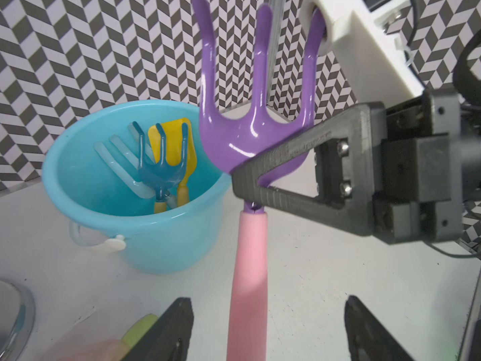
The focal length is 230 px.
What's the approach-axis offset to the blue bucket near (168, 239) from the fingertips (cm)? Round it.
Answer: 16
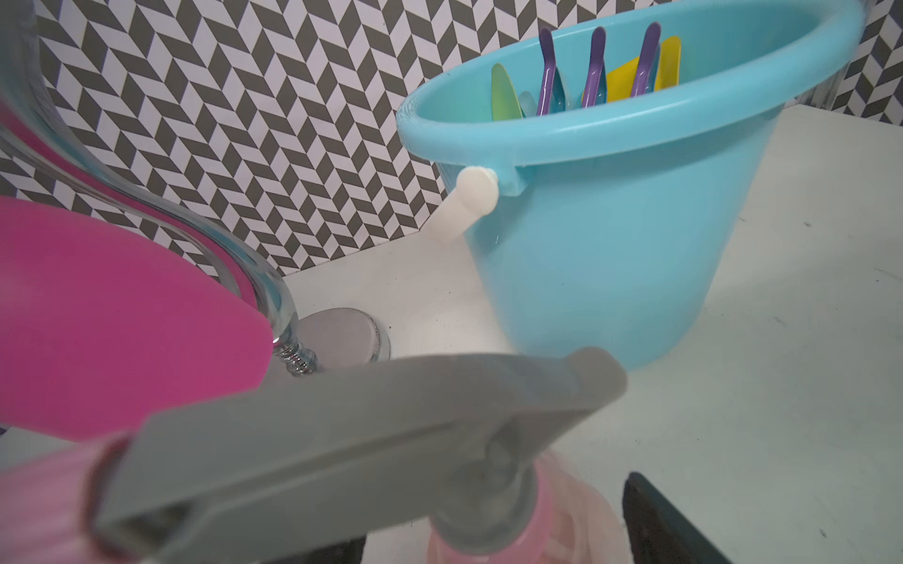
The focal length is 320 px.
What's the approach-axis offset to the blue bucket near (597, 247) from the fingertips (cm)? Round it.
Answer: 8
